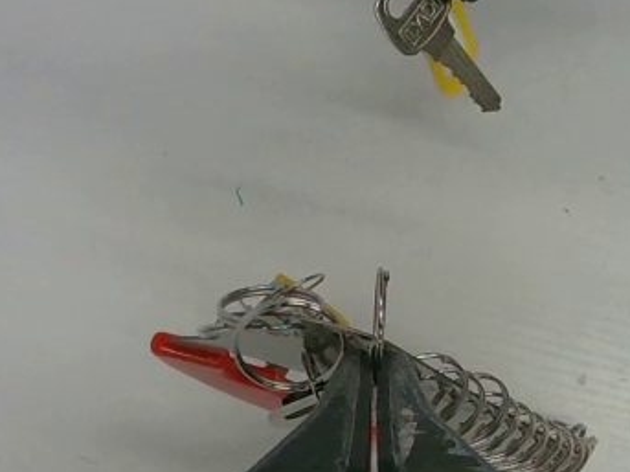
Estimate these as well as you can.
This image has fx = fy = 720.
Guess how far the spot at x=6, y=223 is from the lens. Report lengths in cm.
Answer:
32.7
